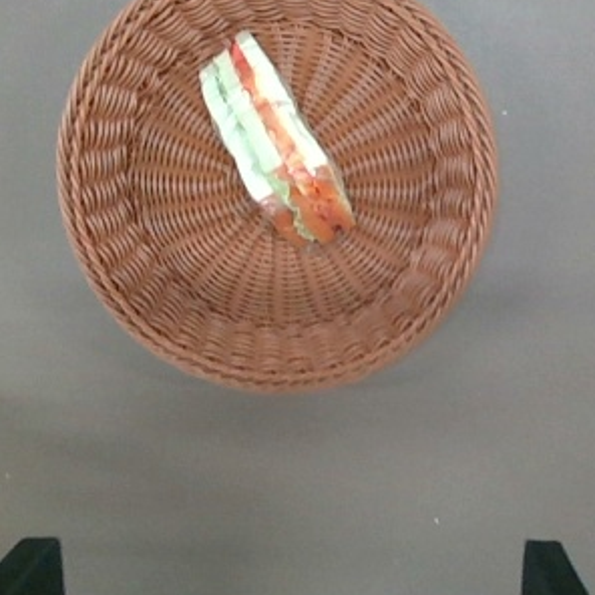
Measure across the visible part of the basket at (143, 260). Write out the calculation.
Actual span ≈ 29.1 cm
Opposite edges: (57, 170), (497, 170)
Apparent span = 497 - 57 = 440 px
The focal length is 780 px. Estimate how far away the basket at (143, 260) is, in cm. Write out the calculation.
Depth = focal length · actual span / apparent span = 780 · 29.1 / 440 = 51.6 cm
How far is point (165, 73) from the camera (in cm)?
53.9
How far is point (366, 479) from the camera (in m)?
0.63
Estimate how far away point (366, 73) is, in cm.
54.4
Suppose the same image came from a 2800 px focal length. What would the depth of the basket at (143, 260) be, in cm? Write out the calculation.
Depth = focal length · actual span / apparent span = 2800 · 29.1 / 440 = 185.2 cm
